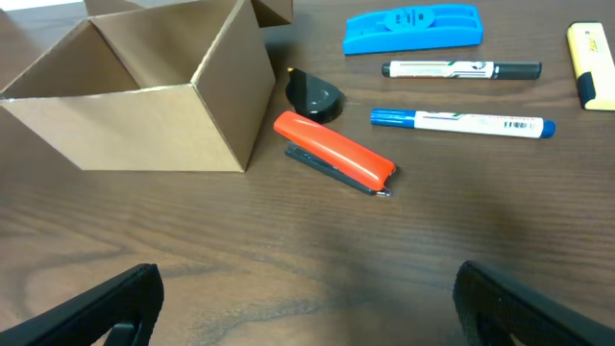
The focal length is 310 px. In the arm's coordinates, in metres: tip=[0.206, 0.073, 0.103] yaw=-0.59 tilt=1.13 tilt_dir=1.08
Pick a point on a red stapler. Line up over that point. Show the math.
Red stapler: at (321, 148)
Spot straight below the gripper: below the picture
Error right in the picture ≈ -0.005 m
Error up in the picture ≈ 0.133 m
Picture right, in the arm's axes = (cos(yaw), sin(yaw)) = (cos(-0.59), sin(-0.59)) = (0.831, -0.556)
Picture up, in the arm's axes = (-sin(yaw), cos(yaw)) = (0.556, 0.831)
Move = error right × picture right + error up × picture up = -0.005 × (0.831, -0.556) + 0.133 × (0.556, 0.831) = (0.070, 0.113) m
Goal = tip + move = (0.206, 0.073) + (0.070, 0.113) = (0.276, 0.186) m
Distance to move = √(0.070² + 0.113²) = 0.133 m
Lined up before the move (within 0.02 m)? 0.133 ≥ 0.02, so no
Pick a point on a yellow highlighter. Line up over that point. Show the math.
Yellow highlighter: at (592, 59)
Spot straight below the gripper: below the picture
Error right in the picture ≈ 0.231 m
Error up in the picture ≈ 0.212 m
Picture right, in the arm's axes = (cos(yaw), sin(yaw)) = (cos(-0.59), sin(-0.59)) = (0.831, -0.556)
Picture up, in the arm's axes = (-sin(yaw), cos(yaw)) = (0.556, 0.831)
Move = error right × picture right + error up × picture up = 0.231 × (0.831, -0.556) + 0.212 × (0.556, 0.831) = (0.310, 0.048) m
Goal = tip + move = (0.206, 0.073) + (0.310, 0.048) = (0.516, 0.121) m
Distance to move = √(0.310² + 0.048²) = 0.314 m
Lined up before the move (within 0.02 m)? 0.314 ≥ 0.02, so no
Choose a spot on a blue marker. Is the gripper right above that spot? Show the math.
Blue marker: at (517, 126)
Spot straight below the gripper: below the picture
Error right in the picture ≈ 0.146 m
Error up in the picture ≈ 0.146 m
Picture right, in the arm's axes = (cos(yaw), sin(yaw)) = (cos(-0.59), sin(-0.59)) = (0.831, -0.556)
Picture up, in the arm's axes = (-sin(yaw), cos(yaw)) = (0.556, 0.831)
Move = error right × picture right + error up × picture up = 0.146 × (0.831, -0.556) + 0.146 × (0.556, 0.831) = (0.203, 0.040) m
Goal = tip + move = (0.206, 0.073) + (0.203, 0.040) = (0.409, 0.113) m
Distance to move = √(0.203² + 0.040²) = 0.207 m
Lined up (within 0.02 m)? 0.207 ≥ 0.02, so no
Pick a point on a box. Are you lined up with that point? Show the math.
Box: at (141, 96)
Spot straight below the gripper: below the picture
Error right in the picture ≈ -0.122 m
Error up in the picture ≈ 0.147 m
Picture right, in the arm's axes = (cos(yaw), sin(yaw)) = (cos(-0.59), sin(-0.59)) = (0.831, -0.556)
Picture up, in the arm's axes = (-sin(yaw), cos(yaw)) = (0.556, 0.831)
Move = error right × picture right + error up × picture up = -0.122 × (0.831, -0.556) + 0.147 × (0.556, 0.831) = (-0.020, 0.190) m
Goal = tip + move = (0.206, 0.073) + (-0.020, 0.190) = (0.186, 0.263) m
Distance to move = √((-0.020)² + 0.190²) = 0.191 m
Lined up (within 0.02 m)? 0.191 ≥ 0.02, so no
